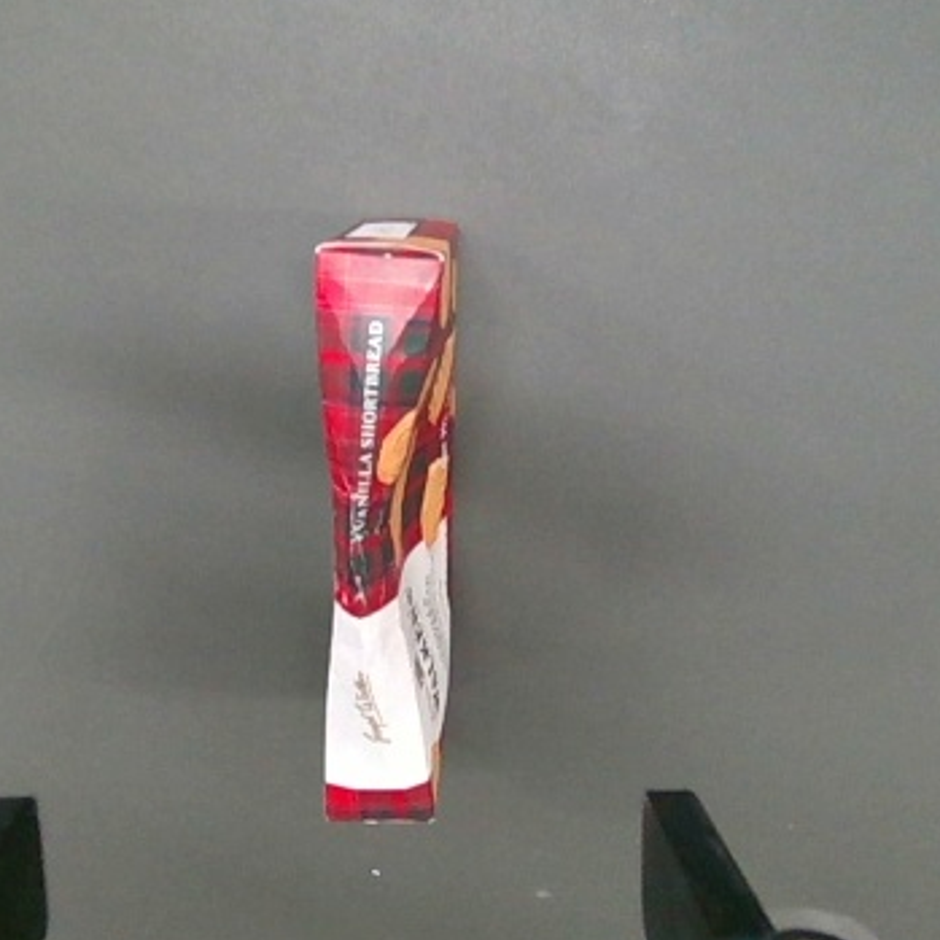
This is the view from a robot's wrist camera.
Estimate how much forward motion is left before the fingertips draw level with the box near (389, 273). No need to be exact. 19 centimetres
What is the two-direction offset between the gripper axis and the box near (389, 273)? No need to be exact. right by 1 centimetre / up by 9 centimetres
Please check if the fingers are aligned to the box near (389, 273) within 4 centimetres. no
